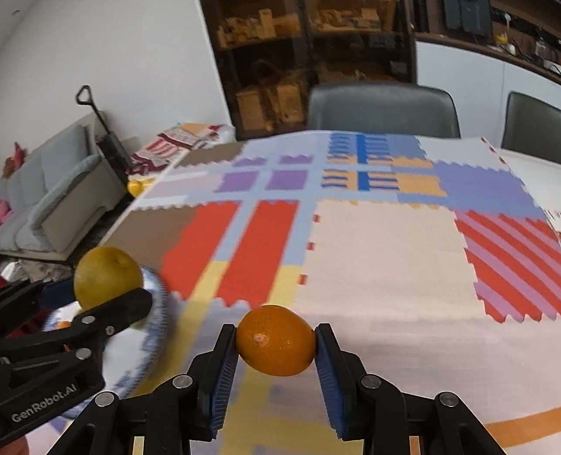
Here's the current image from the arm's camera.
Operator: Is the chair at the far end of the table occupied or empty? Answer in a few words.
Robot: It is empty.
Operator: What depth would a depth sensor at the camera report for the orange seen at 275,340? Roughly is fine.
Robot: 10 centimetres or so.
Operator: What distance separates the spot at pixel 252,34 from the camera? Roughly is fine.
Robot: Roughly 99 centimetres.
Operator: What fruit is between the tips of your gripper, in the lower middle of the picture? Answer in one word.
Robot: Orange
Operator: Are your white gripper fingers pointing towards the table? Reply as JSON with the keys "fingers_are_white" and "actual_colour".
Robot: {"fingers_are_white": false, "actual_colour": "black"}
